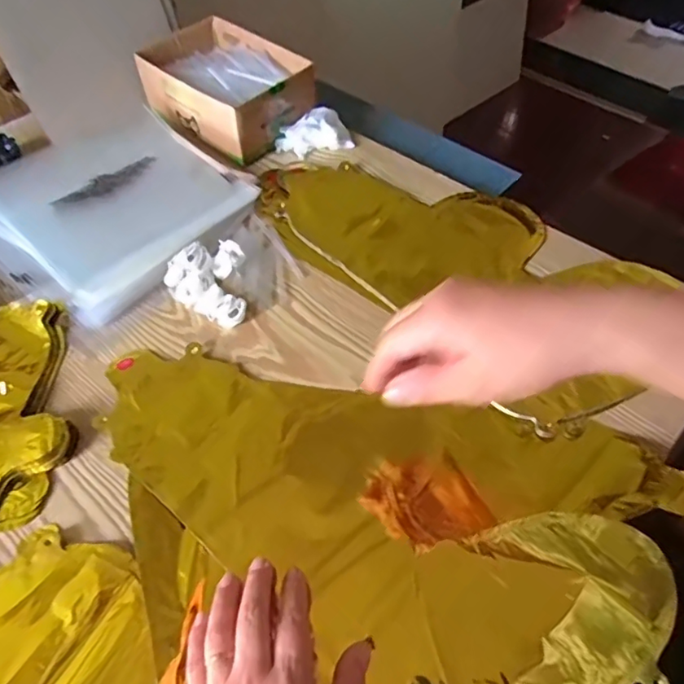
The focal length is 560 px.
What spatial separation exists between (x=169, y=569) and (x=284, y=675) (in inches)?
4.55

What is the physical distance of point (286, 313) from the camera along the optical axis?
516 mm

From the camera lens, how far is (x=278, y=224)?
589 millimetres

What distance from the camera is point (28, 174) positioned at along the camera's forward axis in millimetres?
610

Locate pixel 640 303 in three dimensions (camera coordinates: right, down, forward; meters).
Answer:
(0.148, -0.019, 0.283)

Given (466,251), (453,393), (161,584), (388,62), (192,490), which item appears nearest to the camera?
(453,393)

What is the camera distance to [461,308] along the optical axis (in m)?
0.30

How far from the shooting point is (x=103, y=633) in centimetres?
34.7

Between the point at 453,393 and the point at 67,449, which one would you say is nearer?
the point at 453,393

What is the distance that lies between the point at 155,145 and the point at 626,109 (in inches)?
75.36

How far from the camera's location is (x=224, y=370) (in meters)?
0.47

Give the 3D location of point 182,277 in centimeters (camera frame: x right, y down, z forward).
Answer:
(-15.1, -6.1, 53.5)

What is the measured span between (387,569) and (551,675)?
0.12 metres

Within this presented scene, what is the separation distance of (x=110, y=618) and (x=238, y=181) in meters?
0.43

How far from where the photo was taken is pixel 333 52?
2035 mm

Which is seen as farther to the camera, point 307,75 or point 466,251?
point 307,75

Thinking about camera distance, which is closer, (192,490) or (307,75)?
(192,490)

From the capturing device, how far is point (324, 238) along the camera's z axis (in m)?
0.57

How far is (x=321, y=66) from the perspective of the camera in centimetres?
204.8

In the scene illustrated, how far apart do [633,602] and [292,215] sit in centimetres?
44.9

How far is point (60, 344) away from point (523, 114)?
2.30 m

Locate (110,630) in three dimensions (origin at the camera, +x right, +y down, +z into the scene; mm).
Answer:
(-147, 183, 348)

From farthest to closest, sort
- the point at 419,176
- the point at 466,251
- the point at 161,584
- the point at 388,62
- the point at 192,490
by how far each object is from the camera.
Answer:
the point at 388,62
the point at 419,176
the point at 466,251
the point at 192,490
the point at 161,584
